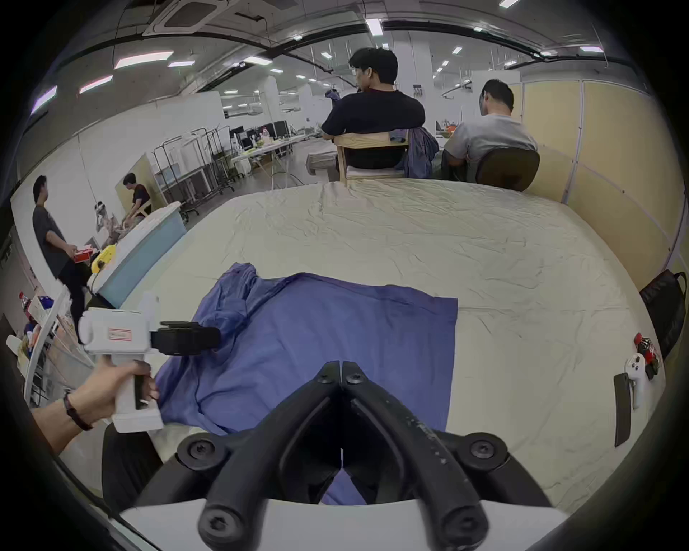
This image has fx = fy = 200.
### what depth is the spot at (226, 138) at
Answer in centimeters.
The depth is 398.3 cm.

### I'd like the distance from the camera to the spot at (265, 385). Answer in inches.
Close to 10.6 in.

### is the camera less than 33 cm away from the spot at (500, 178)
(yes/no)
no

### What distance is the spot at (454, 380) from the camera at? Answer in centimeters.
It's roughly 24.0 cm from the lens.

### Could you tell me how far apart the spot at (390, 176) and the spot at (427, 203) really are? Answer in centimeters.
Straight line: 59.4 cm.

